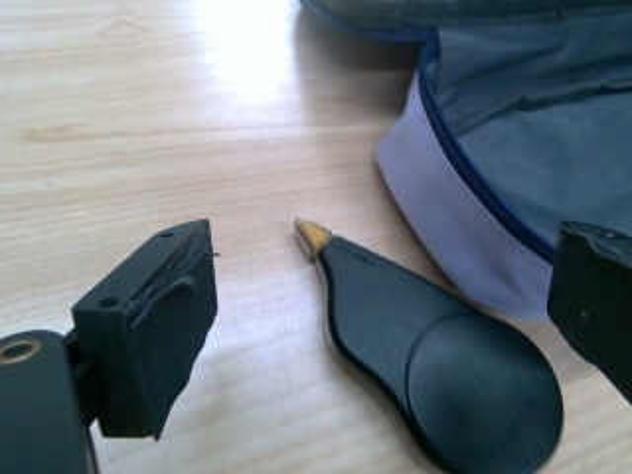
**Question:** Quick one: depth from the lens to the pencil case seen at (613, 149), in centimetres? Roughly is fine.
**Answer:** Its depth is about 19 centimetres.

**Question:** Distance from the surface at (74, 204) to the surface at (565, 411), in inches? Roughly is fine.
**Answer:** 7 inches

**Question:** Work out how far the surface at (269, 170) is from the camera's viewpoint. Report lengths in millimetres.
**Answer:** Somewhere near 170 millimetres.

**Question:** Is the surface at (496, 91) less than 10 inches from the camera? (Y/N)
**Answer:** Y

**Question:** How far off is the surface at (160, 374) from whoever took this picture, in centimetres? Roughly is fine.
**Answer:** Maybe 7 centimetres.

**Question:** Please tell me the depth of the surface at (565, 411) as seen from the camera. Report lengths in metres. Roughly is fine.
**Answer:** That's 0.14 metres.

